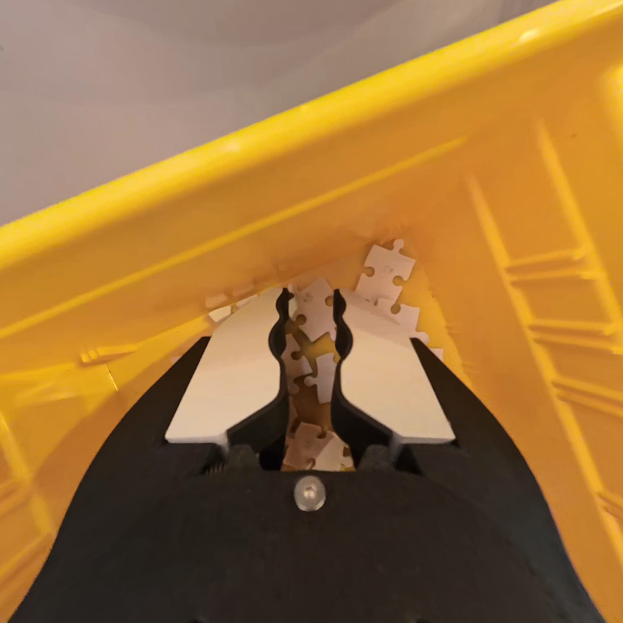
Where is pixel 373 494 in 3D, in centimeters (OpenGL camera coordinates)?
(1.2, -3.4, -4.9)

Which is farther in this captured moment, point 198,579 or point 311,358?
point 311,358

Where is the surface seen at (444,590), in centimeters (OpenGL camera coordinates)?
(2.0, -4.1, -3.8)

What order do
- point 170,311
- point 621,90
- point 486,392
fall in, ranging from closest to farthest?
1. point 621,90
2. point 170,311
3. point 486,392

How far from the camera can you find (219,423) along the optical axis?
0.213ft

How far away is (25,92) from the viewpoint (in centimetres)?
14.5

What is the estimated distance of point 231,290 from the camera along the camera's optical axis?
0.120m

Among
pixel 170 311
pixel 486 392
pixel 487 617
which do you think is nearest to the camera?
pixel 487 617

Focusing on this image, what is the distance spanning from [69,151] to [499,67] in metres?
0.201

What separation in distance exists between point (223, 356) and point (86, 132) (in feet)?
0.534

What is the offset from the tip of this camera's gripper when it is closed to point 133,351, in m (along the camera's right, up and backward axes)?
(-0.098, -0.032, -0.001)

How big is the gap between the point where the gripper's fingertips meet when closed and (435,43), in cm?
16.0

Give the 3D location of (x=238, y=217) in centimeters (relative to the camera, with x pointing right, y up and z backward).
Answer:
(-1.8, 2.3, -6.4)

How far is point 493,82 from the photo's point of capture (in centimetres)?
5.3

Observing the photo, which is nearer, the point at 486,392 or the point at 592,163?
the point at 592,163

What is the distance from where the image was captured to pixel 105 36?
14.5 cm

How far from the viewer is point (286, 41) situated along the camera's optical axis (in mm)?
148

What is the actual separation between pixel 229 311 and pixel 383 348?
0.090 m

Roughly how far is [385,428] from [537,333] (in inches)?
3.05

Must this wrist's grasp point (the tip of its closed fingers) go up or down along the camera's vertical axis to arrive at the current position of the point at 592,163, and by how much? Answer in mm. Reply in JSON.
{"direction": "up", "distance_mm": 27}

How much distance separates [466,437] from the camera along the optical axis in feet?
0.203

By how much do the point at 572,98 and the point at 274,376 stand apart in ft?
0.339

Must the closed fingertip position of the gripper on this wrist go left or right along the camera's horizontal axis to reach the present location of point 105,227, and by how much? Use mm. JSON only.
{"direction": "left", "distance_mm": 39}

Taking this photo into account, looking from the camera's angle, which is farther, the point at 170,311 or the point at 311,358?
the point at 311,358

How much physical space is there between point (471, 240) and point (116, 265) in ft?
0.407

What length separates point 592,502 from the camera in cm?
10.5

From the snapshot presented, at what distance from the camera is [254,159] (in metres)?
0.048
